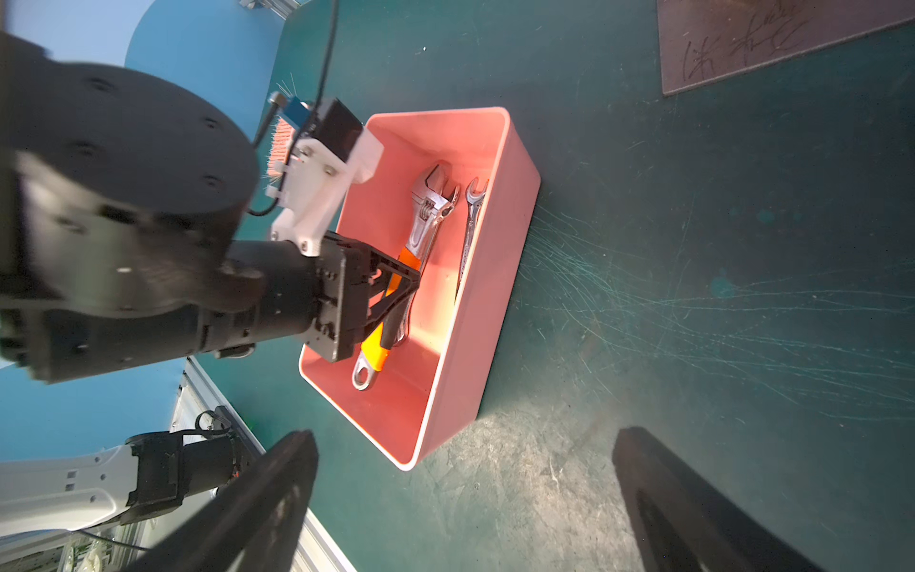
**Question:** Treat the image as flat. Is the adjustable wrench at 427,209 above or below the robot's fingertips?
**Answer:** Above

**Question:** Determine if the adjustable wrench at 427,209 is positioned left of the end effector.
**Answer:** Yes

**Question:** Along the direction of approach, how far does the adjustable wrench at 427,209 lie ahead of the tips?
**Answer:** 25.8 centimetres

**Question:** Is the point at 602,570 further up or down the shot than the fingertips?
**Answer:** Down

